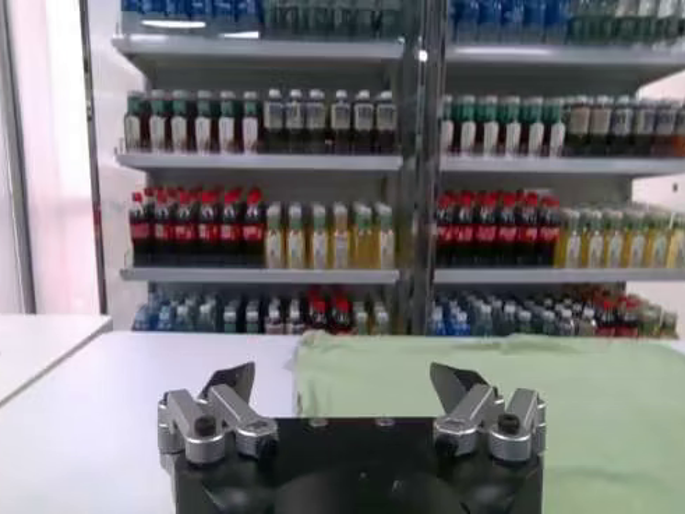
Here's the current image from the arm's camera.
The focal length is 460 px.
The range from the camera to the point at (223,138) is 1.45 m.
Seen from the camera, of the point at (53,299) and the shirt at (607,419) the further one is the point at (53,299).
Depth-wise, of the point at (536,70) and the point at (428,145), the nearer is the point at (428,145).
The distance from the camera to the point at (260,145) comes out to 1.48 m.
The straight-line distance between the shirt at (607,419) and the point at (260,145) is 1.25 m.
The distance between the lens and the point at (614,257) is 1.59 m.
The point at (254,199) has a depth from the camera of 1.50 m.
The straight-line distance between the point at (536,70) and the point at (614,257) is 0.69 m.
